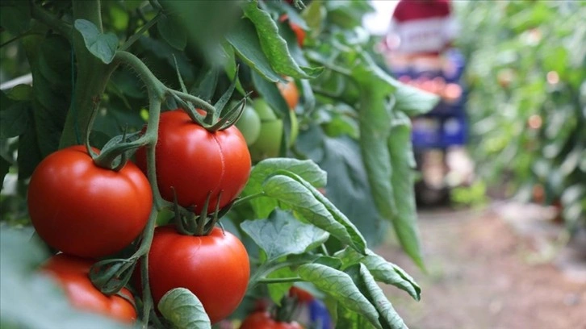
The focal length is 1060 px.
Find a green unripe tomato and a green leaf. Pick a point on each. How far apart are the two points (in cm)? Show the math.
Green unripe tomato: at (267, 140), depth ≈ 86.0 cm
Green leaf: at (376, 134), depth ≈ 91.4 cm
Offset in the image plane ≈ 9.3 cm
Depth offset = 91.4 - 86.0 = 5.4 cm
Distance = sqrt(offset in the image plane^2 + depth offset^2) = sqrt(9.3^2 + 5.4^2) = 10.8 cm
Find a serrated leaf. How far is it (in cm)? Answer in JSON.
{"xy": [387, 155], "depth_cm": 91.7}
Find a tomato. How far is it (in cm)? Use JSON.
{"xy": [87, 203], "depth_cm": 57.8}
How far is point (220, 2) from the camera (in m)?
0.43
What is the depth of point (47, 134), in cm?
69.9
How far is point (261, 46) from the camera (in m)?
0.67
